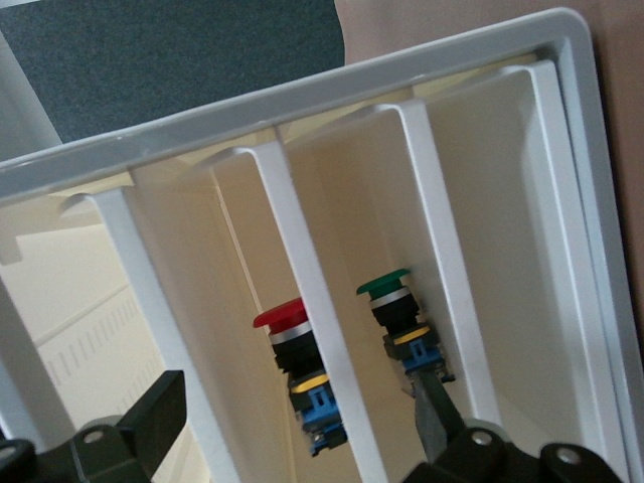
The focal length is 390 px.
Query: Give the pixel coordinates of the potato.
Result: I can't answer that: there isn't a potato in the photo.
